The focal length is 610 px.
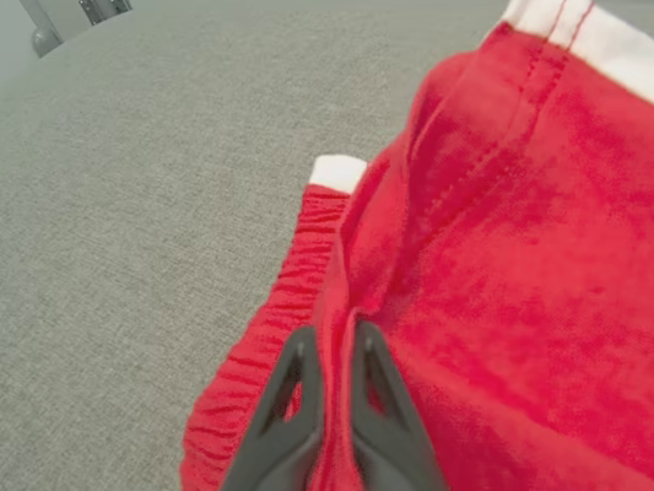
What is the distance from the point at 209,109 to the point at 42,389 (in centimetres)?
16.5

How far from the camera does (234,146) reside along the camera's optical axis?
282 mm

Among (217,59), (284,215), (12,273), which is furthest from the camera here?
(217,59)

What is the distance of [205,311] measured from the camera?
212 mm

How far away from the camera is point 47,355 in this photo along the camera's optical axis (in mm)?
224

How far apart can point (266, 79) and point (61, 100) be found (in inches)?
6.10

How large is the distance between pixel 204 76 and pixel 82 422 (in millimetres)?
215

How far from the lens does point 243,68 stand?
0.34m

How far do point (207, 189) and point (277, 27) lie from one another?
0.15 m

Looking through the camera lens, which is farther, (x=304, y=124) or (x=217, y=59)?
(x=217, y=59)

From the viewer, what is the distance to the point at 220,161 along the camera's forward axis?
276 mm

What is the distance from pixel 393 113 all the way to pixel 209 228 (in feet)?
0.30

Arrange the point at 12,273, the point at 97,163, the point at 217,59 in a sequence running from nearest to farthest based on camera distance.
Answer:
the point at 12,273 < the point at 97,163 < the point at 217,59

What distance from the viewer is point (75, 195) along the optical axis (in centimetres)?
29.7

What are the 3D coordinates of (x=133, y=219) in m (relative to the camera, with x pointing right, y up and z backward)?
(-0.086, 0.011, -0.266)

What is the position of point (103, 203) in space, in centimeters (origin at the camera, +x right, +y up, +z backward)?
(-10.5, 2.0, -28.3)

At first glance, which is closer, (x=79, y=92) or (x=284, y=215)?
(x=284, y=215)

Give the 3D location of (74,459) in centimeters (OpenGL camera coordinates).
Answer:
(-8.2, -6.9, -18.7)

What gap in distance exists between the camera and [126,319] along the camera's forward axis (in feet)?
0.73

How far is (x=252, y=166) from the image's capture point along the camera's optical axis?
0.869ft

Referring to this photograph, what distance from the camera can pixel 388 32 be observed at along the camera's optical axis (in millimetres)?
323

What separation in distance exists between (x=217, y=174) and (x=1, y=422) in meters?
0.13

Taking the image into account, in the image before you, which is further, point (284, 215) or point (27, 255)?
point (27, 255)
